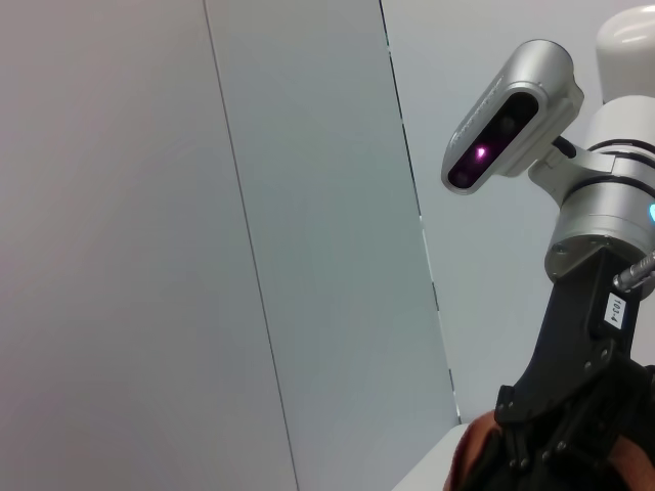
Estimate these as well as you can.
[request] Camera-to-surface at [256, 205] range (centimeters)?
[reply] 62.6cm.
[request] Is the surface at [277, 427] in excess of 40cm from the lens? Reply YES or NO.
[reply] YES.
[request] camera to the surface at [420, 152] distance pls
Give it in centimeters.
[reply] 94.8cm.
[request] Which is further off, the surface at [296, 232] or the surface at [386, 302]?
[reply] The surface at [386, 302].
[request] how far between the surface at [420, 152] and the surface at [251, 226]
Give it in centimeters.
[reply] 41.7cm.
[request] Please determine how far apart the surface at [277, 427] and the surface at [296, 232] are. Give it in centimeters.
[reply] 20.5cm.
[request] does the surface at [271, 344] exceed 30cm in distance from the camera
Reply YES or NO.
[reply] YES.
[request] Give me the direct distance from the surface at [386, 302] to the surface at [271, 344]. Give it in centimeters.
[reply] 25.5cm.
